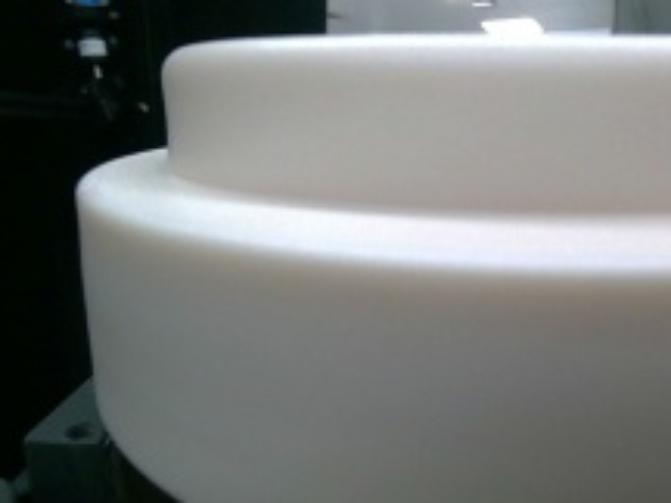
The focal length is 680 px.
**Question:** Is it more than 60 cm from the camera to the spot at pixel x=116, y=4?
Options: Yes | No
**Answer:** Yes

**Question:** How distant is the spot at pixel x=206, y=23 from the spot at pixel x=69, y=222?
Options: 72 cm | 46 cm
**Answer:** 46 cm

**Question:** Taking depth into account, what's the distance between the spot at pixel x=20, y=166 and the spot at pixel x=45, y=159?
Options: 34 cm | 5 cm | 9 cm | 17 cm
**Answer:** 5 cm

